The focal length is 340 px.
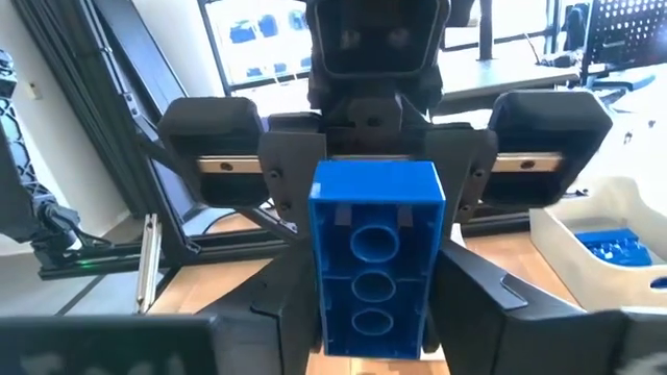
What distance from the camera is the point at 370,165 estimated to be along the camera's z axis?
0.090 metres

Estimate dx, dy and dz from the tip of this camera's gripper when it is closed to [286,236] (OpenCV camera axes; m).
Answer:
(-0.095, 0.059, 0.424)

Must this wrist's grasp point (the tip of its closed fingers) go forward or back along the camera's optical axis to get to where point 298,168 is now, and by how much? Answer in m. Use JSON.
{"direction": "forward", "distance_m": 0.035}

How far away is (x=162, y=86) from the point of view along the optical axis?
2.564m

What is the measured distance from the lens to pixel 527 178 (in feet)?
0.472

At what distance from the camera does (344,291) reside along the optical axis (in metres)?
0.096

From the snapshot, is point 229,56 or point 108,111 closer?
point 108,111

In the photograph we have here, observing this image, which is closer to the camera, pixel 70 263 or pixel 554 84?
pixel 70 263

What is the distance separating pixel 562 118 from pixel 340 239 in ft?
0.329

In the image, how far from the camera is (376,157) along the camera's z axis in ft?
0.448

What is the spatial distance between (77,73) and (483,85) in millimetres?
789

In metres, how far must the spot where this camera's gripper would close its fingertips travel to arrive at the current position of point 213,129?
0.077

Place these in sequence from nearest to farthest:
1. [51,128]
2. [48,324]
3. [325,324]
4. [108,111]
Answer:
[48,324] → [325,324] → [108,111] → [51,128]

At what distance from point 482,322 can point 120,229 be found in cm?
257.0

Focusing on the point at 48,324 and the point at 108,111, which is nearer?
the point at 48,324

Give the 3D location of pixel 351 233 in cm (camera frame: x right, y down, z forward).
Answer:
(0.3, 1.2, 8.5)

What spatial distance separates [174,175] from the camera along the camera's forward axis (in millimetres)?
544

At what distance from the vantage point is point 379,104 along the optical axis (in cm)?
12.9

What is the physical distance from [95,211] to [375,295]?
254.2 centimetres

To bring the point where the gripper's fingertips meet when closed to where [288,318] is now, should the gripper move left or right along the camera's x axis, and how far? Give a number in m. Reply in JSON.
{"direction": "left", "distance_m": 0.020}

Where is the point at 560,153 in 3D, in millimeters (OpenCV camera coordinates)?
(87, -14, 133)

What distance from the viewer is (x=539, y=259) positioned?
1.476ft

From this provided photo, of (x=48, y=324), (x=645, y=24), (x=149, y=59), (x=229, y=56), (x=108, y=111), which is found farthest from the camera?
(x=229, y=56)

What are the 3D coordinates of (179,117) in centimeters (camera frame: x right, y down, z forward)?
(-6.3, -2.8, 13.3)

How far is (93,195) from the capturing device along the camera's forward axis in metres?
2.107

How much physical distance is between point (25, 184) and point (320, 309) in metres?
0.705

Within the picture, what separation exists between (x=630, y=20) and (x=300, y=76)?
90.30 inches
